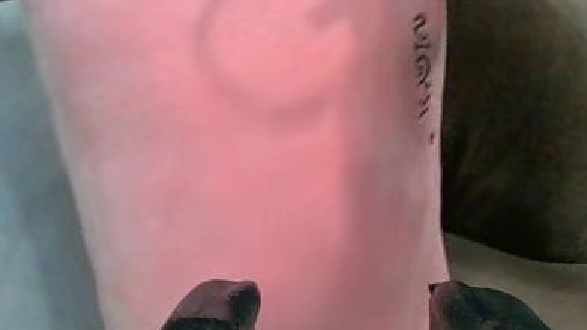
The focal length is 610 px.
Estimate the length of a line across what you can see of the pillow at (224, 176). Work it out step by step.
True size: about 23.1 cm
Edge pixels: (82, 215), (438, 120)
Apparent size = sqrt((438 - 82)^2 + (215 - 120)^2) = 368 px
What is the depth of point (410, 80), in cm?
37.6
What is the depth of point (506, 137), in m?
0.660
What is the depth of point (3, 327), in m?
0.431
